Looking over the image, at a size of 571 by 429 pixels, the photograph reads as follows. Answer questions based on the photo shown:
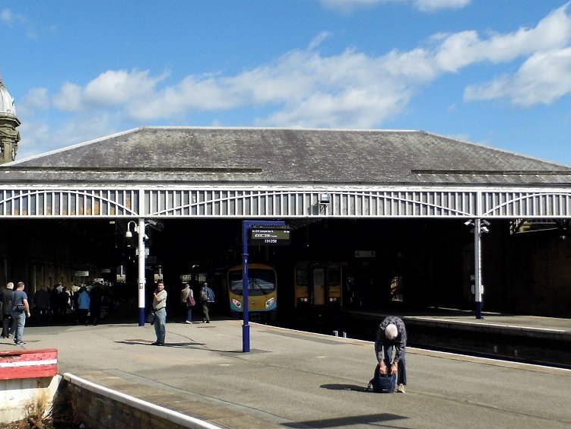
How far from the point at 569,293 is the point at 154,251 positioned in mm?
25081

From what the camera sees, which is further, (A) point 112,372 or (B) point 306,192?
(B) point 306,192

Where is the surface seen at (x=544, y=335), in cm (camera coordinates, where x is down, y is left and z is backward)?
(336, -714, -2233)

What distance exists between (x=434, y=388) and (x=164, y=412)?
437 cm

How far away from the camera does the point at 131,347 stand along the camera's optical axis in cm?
1960

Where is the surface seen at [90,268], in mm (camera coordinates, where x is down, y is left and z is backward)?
(3991, 14254, -58333)

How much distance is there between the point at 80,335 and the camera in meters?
23.5

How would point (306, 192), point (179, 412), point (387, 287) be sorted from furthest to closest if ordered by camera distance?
1. point (387, 287)
2. point (306, 192)
3. point (179, 412)

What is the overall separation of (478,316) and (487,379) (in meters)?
15.2

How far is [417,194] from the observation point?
28321 mm

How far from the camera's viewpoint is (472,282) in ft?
107

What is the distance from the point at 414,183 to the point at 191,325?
9222 mm

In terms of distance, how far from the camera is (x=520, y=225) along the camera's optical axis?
114 feet

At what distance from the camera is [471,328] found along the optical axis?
82.1 ft

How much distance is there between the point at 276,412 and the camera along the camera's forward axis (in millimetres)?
10287

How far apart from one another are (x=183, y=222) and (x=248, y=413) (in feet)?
85.7

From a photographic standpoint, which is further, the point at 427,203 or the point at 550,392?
the point at 427,203

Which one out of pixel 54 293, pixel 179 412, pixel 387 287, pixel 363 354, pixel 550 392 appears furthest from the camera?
pixel 387 287

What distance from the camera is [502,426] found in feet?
30.5

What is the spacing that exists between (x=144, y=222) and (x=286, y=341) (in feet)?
26.9

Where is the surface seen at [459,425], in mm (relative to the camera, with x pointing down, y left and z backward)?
(2446, -2015, -9287)

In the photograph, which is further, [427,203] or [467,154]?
[467,154]

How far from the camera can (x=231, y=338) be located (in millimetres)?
21880
